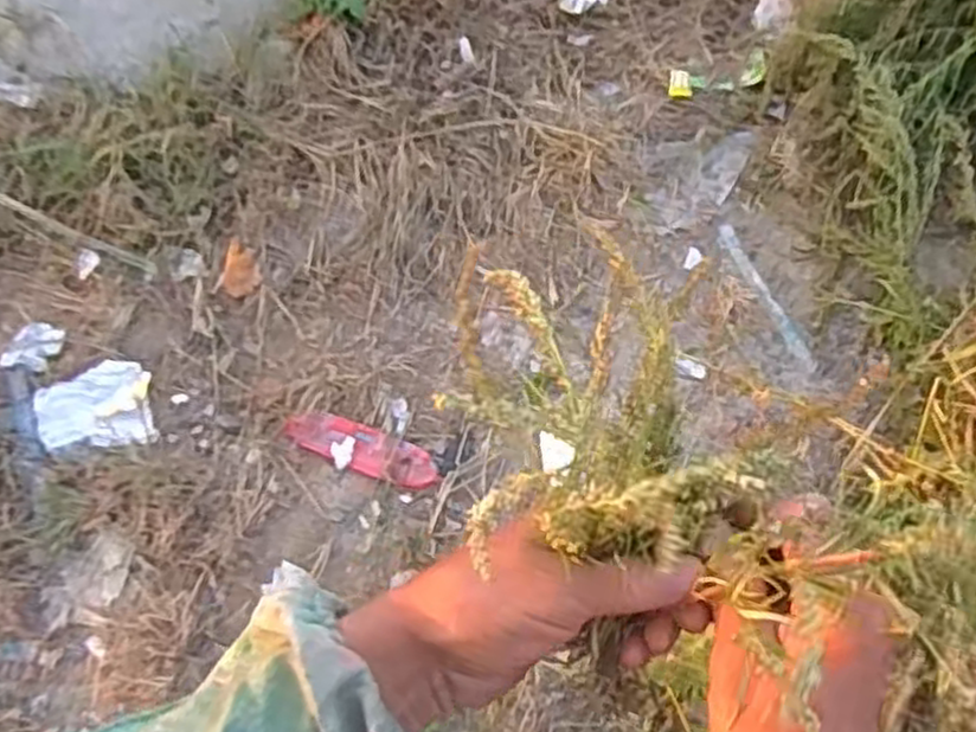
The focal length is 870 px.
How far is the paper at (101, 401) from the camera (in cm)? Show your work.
Opposite edges: (32, 407), (150, 407)
Actual span ≈ 13.8 cm
Span in pixels = 150 − 32 = 118 px
Distance = focal length × actual span ÷ span in pixels = 870 × 13.8 ÷ 118 = 101.7 cm
